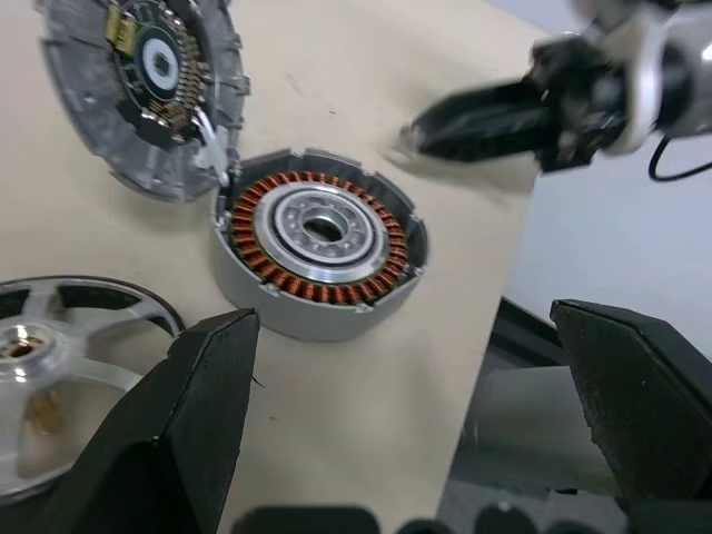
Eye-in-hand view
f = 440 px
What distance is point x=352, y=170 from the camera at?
20.6 centimetres
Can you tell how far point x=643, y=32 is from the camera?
19.4 centimetres
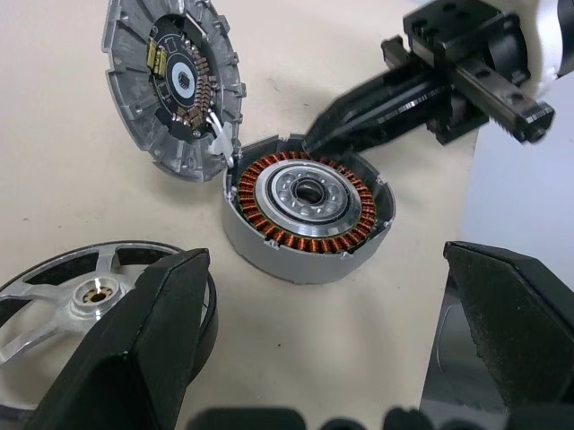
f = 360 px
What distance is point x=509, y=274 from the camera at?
7.5 centimetres
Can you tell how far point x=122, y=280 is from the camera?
12.9 centimetres
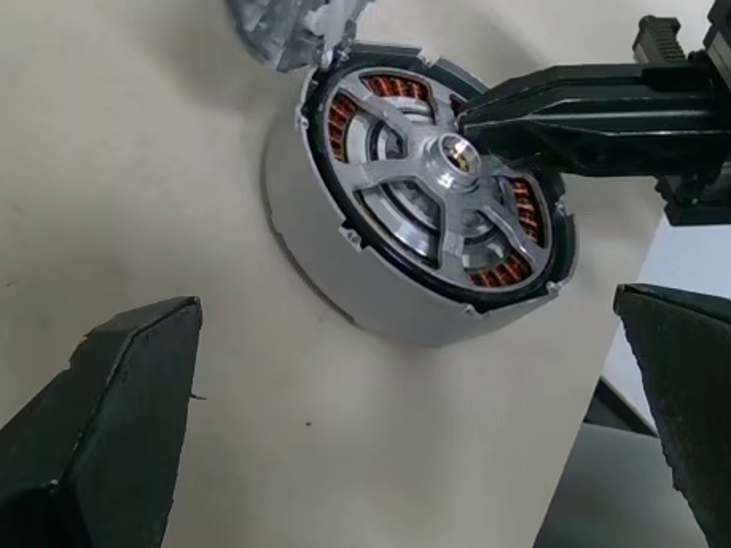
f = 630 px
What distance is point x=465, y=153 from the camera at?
17.6 centimetres
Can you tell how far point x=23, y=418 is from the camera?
6.6 centimetres
